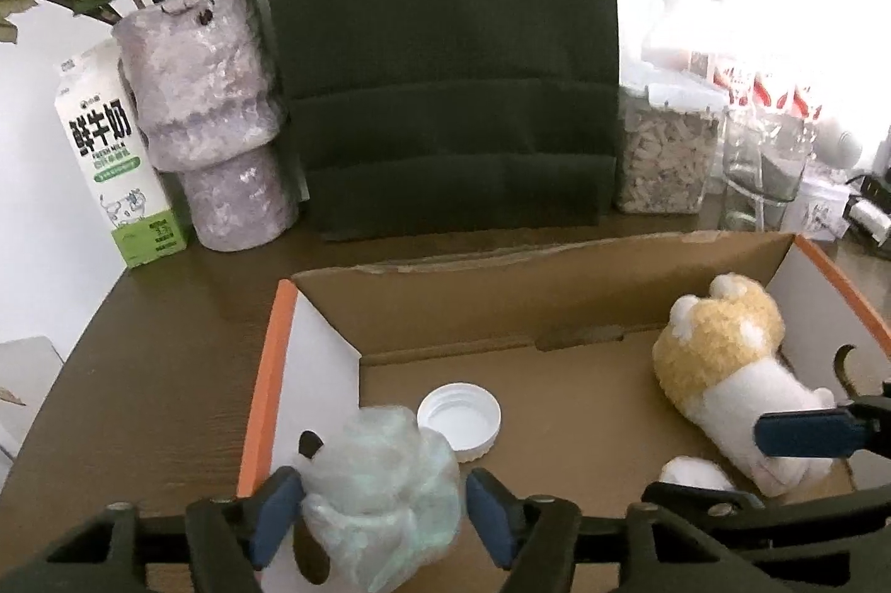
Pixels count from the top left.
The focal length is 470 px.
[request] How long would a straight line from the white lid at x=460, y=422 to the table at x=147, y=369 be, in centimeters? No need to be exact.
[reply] 24 cm.
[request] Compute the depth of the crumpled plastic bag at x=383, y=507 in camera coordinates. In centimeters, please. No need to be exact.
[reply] 14 cm.
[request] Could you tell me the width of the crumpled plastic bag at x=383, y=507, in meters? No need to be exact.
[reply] 0.05 m.
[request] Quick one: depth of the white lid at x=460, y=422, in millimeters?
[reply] 227 mm.
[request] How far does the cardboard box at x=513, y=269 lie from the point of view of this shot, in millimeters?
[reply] 239 mm.
